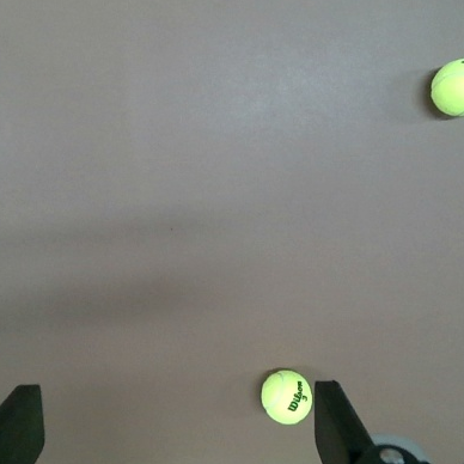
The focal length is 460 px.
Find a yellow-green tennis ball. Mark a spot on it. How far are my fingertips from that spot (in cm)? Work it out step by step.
Where the fingertips would meet: pixel (179, 389), depth ≈ 16.4 cm
Yellow-green tennis ball: pixel (463, 84), depth ≈ 53.8 cm
Ahead = object depth - fingertip depth = 53.8 - 16.4 = 37.4 cm
Right of the fingertips ≈ 30.8 cm
Down from the fingertips ≈ -22.0 cm
Total distance = √(ahead² + right² + down²) = √(37.4² + 30.8² + (-22.0)²) = 53.2 cm
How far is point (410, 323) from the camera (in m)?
0.646
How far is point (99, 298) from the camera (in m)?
0.649
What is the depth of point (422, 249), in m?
0.627
